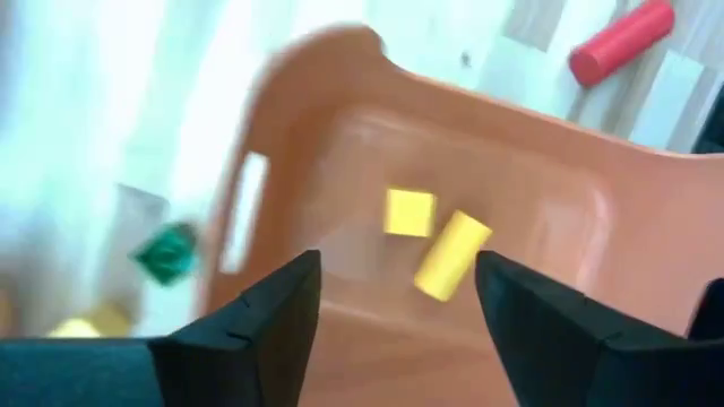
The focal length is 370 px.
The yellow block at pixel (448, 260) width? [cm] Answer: 2.8cm
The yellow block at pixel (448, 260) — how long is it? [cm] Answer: 6.0cm
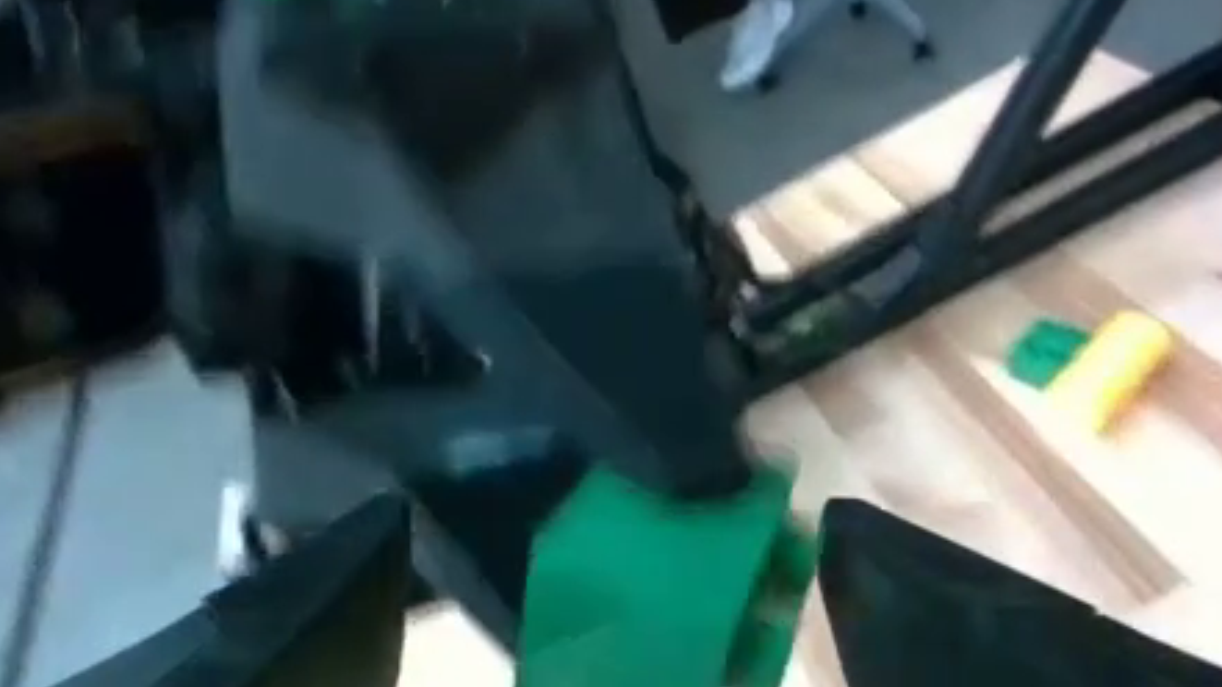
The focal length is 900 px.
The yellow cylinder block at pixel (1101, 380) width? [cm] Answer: 3.3cm
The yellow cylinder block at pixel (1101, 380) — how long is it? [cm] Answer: 6.6cm
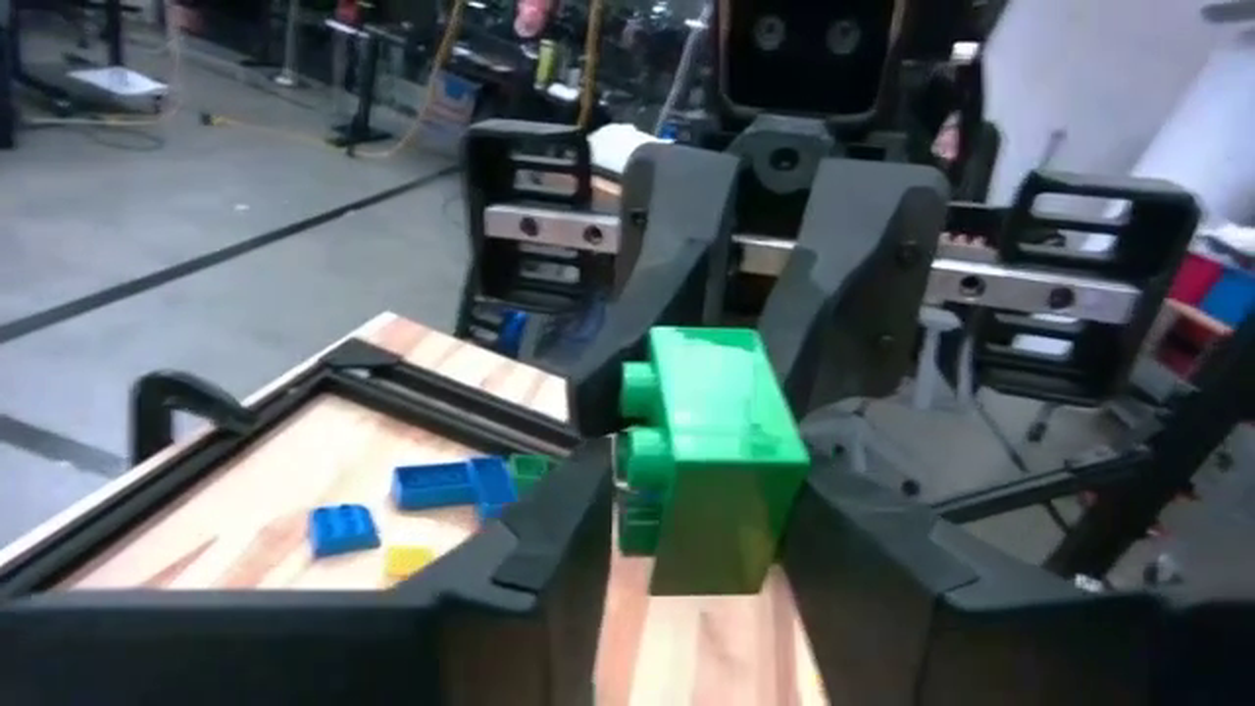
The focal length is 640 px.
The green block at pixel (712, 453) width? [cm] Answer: 2.8cm
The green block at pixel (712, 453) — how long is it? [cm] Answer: 4.4cm
